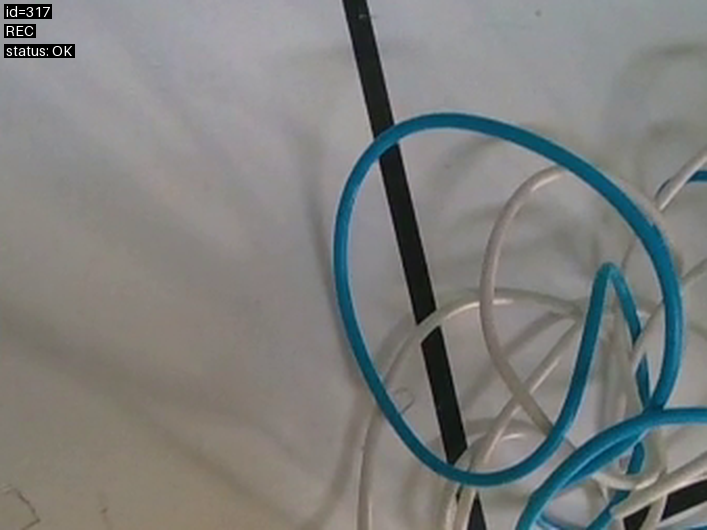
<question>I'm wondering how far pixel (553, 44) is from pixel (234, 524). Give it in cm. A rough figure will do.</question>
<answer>9 cm</answer>
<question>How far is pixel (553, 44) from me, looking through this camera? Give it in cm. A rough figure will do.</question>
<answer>14 cm</answer>
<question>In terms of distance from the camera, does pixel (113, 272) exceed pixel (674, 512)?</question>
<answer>no</answer>
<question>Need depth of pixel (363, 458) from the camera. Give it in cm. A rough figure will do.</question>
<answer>12 cm</answer>
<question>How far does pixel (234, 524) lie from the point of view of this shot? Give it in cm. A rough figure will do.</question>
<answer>11 cm</answer>
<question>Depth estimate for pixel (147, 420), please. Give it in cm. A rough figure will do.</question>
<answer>10 cm</answer>
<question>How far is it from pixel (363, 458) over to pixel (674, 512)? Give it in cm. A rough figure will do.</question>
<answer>6 cm</answer>
